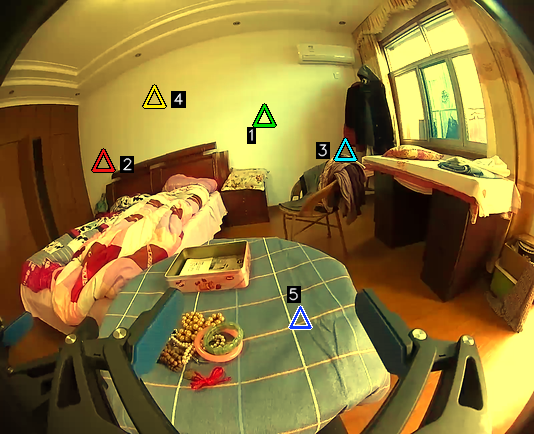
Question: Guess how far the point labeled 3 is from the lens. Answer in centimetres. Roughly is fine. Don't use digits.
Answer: two hundred fifty centimetres

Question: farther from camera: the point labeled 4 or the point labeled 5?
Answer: the point labeled 4

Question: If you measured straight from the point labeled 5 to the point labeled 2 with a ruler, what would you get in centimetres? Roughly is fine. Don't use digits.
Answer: three hundred sixty-nine centimetres

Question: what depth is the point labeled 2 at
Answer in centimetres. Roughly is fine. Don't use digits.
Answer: two hundred forty centimetres

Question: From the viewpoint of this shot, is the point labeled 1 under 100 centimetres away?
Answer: no

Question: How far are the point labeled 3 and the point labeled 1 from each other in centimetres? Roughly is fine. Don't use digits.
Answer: one hundred seventeen centimetres

